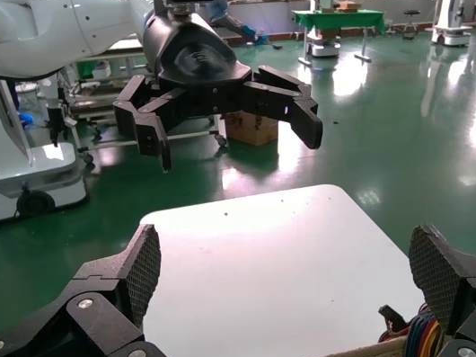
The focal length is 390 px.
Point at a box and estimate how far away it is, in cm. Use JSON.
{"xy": [251, 129], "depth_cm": 290.4}
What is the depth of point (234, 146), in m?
2.86
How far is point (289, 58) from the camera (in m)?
4.92
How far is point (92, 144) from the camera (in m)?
2.90
